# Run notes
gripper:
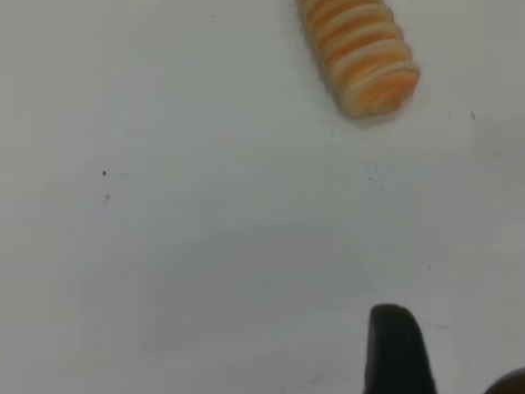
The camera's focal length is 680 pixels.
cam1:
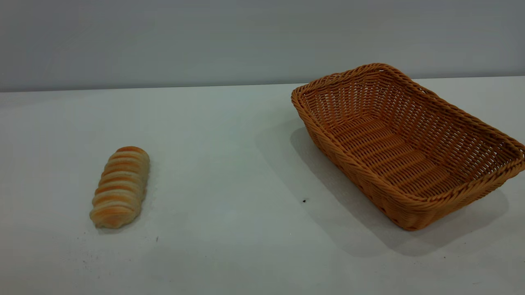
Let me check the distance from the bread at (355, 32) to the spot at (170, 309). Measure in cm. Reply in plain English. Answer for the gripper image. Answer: 23 centimetres
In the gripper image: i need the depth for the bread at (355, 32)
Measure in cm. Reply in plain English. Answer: The bread at (355, 32) sits about 49 centimetres away.
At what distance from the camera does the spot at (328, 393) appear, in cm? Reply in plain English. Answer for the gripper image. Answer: 10 centimetres.
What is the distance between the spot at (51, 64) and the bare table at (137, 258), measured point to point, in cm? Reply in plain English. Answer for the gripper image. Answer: Best guess: 19 centimetres.
